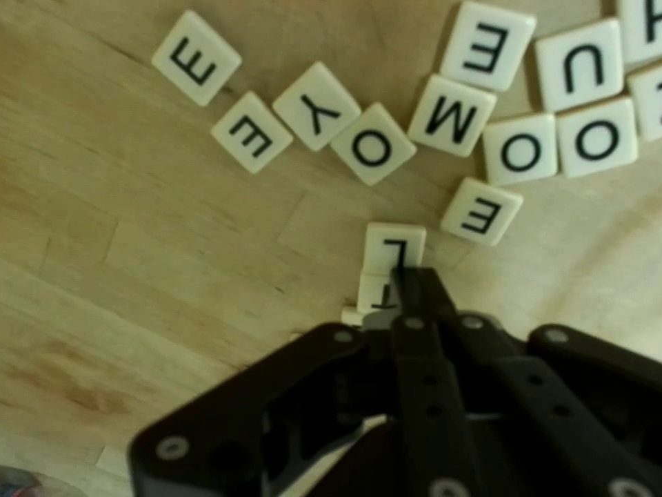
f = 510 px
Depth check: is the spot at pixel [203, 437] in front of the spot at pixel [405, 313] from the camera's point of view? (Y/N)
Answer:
Y.
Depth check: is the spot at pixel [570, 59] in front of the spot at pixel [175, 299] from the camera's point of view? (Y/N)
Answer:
Y.
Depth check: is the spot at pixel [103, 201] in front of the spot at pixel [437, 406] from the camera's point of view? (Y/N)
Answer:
N.
